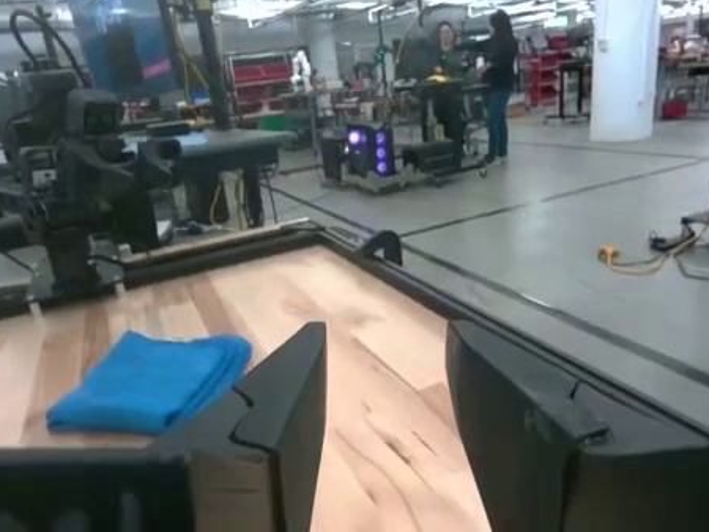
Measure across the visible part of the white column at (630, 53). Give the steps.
Physical span ≈ 60.7 cm
Edges: (595, 52), (656, 54)
Span in pixels = √((656 − 595)² + (54 − 52)²) = 61 px
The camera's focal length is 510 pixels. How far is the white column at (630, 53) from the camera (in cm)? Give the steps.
Distance = focal length × physical span / span in pixels = 510 × 60.7 / 61 = 507.5 cm
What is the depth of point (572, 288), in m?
2.70
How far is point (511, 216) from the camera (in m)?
3.97
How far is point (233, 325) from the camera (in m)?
0.59
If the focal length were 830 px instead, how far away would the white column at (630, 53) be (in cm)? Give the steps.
Distance = focal length × physical span / span in pixels = 830 × 60.7 / 61 = 825.9 cm
